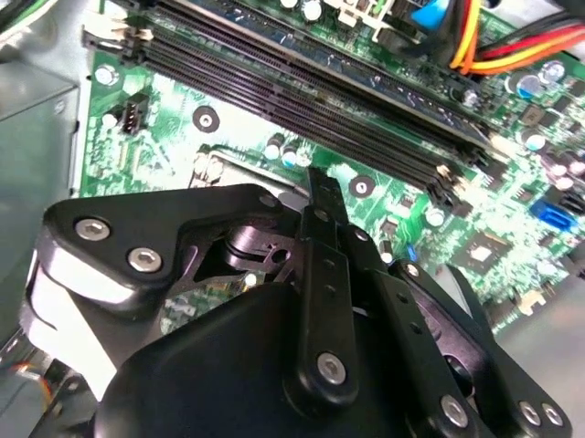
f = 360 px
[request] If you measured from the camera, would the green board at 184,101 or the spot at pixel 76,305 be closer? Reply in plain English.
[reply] Should be the spot at pixel 76,305.
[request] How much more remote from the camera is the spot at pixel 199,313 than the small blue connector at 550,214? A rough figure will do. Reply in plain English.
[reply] Looks like 67 mm.
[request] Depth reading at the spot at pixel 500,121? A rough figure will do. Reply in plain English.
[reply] It's about 144 mm away.
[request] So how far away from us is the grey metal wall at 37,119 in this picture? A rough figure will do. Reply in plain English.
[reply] 141 mm or so.
